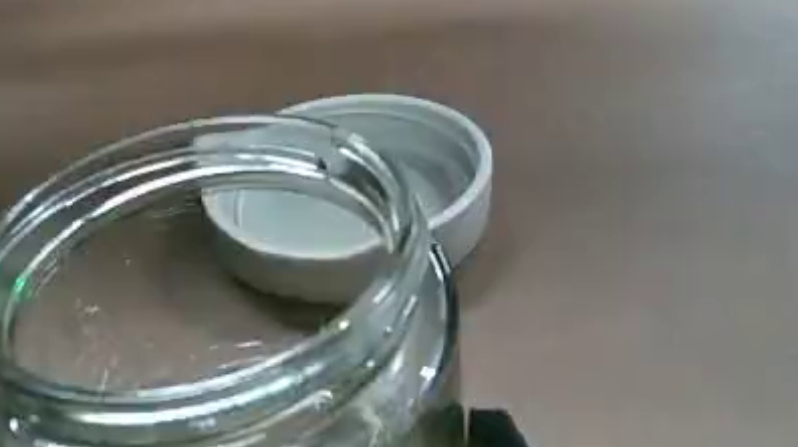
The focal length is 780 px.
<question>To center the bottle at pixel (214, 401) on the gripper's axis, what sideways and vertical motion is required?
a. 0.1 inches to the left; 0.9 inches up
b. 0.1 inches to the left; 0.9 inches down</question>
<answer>a</answer>
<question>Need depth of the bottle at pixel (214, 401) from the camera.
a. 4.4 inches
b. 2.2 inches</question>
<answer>a</answer>
